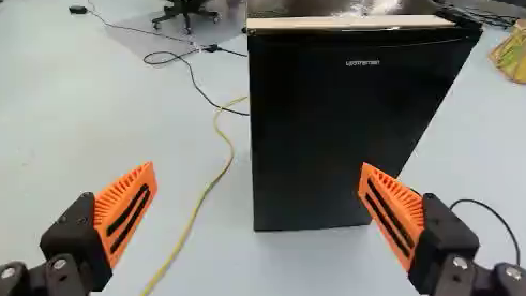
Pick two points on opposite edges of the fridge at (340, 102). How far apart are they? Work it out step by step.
Real span ≈ 45.4 cm
Edges: (250, 105), (443, 99)
Span in pixels = sqrt((443 - 250)^2 + (105 - 99)^2) = 193 px
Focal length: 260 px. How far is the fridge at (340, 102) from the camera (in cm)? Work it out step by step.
Distance from the camera = focal length * real span / span in pixels = 260 * 45.4 / 193 = 61.2 cm
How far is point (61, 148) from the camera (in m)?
1.315
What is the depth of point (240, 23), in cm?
263.0
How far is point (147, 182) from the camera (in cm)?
16.8
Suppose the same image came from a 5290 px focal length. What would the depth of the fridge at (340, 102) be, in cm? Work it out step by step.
Distance from the camera = focal length * real span / span in pixels = 5290 * 45.4 / 193 = 1244.4 cm
